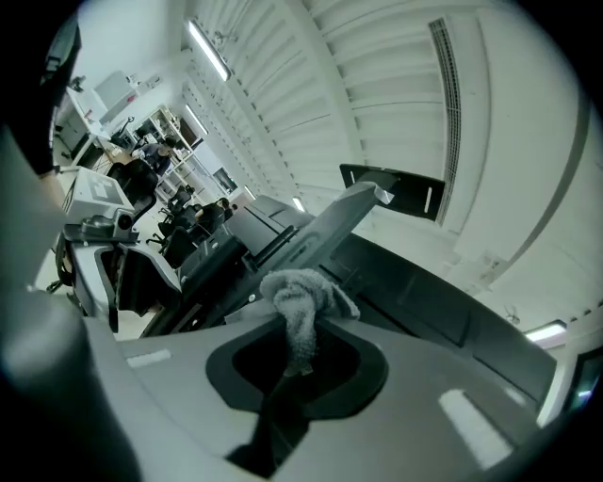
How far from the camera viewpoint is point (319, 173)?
2.132m

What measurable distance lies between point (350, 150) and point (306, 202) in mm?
2059

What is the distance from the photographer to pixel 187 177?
3.820 metres

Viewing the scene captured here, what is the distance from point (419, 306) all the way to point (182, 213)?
3508 millimetres

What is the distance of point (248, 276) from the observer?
23.4cm

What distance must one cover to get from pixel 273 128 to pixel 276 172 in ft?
3.898

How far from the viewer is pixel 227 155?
4225 millimetres

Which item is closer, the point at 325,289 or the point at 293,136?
the point at 325,289

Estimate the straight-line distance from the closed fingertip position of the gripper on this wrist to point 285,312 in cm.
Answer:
2.2

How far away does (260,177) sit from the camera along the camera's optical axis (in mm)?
3892

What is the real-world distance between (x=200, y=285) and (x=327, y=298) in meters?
0.246

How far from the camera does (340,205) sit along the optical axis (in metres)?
0.242

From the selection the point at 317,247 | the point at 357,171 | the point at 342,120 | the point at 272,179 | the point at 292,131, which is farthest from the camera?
the point at 272,179

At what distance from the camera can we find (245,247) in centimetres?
25.4

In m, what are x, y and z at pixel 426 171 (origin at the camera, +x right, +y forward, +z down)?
(1.088, 0.936, -0.605)

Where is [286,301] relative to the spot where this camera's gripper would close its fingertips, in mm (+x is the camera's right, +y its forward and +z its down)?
(-3, -16, -12)

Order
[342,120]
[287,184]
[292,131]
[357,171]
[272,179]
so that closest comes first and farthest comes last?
[357,171] < [342,120] < [292,131] < [287,184] < [272,179]

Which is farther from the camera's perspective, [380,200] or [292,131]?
[292,131]

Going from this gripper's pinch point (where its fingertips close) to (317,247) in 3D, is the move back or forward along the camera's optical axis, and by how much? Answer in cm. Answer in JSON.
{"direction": "forward", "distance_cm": 9.9}

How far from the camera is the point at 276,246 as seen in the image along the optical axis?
1.104 ft

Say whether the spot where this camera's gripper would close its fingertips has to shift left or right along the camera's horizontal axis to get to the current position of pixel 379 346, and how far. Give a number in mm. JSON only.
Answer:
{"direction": "right", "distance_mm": 41}

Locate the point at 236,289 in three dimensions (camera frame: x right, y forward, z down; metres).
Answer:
(-0.111, 0.223, 0.084)

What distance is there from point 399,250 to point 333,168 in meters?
1.601

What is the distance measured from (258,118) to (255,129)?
0.687 ft

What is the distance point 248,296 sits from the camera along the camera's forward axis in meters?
0.202

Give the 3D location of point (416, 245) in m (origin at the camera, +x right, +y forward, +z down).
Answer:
(1.522, 1.586, 0.062)

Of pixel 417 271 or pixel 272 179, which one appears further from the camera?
pixel 272 179
